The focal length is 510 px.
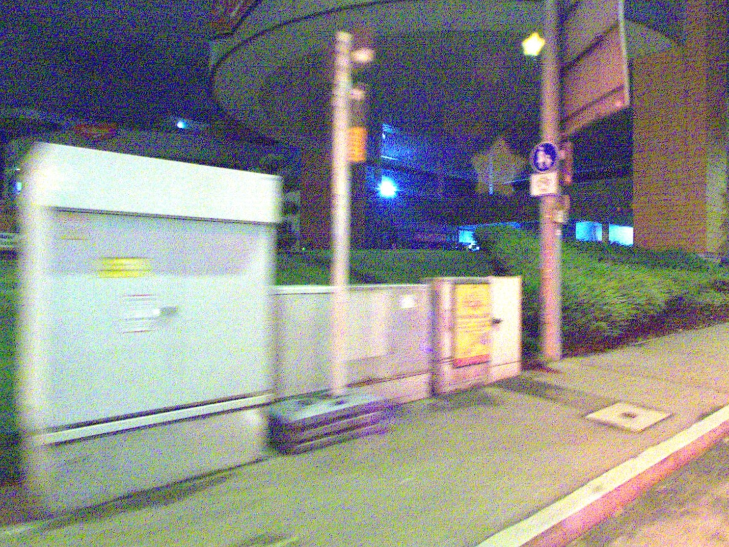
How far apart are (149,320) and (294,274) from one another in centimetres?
711

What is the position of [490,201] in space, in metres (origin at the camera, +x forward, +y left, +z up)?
(48.41, -12.36, 6.73)

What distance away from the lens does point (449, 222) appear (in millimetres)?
50885

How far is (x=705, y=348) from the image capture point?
7.87 m

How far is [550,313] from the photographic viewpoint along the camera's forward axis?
696cm

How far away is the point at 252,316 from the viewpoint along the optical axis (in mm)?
3485

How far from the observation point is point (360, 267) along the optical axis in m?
11.4

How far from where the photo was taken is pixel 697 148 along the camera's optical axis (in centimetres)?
2162

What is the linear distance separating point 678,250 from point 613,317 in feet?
49.3

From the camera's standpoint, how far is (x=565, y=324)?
297 inches

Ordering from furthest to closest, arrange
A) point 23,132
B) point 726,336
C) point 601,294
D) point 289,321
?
point 23,132
point 726,336
point 601,294
point 289,321

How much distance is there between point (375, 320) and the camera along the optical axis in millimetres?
4666

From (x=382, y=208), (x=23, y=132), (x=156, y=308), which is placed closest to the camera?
(x=156, y=308)

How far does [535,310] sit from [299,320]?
5051mm

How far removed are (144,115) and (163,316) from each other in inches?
44.6

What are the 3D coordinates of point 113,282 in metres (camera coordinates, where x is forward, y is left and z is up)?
(2.98, 1.41, -0.05)

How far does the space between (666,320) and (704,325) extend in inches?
39.9

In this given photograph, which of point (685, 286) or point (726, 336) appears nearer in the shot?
point (726, 336)

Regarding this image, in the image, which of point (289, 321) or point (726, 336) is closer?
point (289, 321)

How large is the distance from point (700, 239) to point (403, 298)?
73.3ft

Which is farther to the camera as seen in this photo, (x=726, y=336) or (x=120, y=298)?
(x=726, y=336)

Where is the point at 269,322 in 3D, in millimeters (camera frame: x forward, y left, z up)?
(3986, 730, -362)

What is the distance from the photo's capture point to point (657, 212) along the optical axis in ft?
75.7
